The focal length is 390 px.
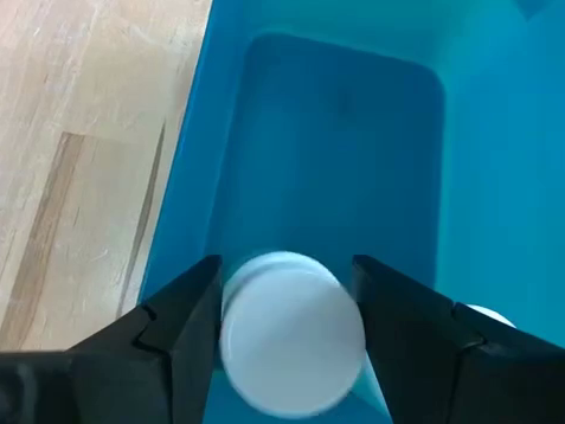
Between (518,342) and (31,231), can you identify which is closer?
(518,342)

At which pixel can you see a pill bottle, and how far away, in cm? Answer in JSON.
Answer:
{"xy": [293, 333], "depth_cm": 8.0}

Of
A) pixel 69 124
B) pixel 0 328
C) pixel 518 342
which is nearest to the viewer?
pixel 518 342

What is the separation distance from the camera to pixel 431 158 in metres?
0.195

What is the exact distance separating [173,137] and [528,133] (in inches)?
5.91

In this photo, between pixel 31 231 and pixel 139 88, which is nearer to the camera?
pixel 31 231

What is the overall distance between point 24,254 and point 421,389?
15.8 cm

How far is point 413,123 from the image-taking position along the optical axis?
0.649ft

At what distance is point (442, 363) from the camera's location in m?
0.067

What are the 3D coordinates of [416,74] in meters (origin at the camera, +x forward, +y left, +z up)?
(0.205, -0.070, 0.072)

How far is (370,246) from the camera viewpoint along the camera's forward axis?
0.179 m

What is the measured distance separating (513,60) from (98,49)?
0.626 feet

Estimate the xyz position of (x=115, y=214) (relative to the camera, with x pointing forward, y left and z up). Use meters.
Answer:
(0.164, 0.073, -0.001)

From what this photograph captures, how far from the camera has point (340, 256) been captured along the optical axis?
0.575 feet

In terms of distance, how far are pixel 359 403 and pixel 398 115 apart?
0.136 m

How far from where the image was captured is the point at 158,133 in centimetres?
17.6

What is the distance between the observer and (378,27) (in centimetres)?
19.2

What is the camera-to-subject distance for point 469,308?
0.075 m
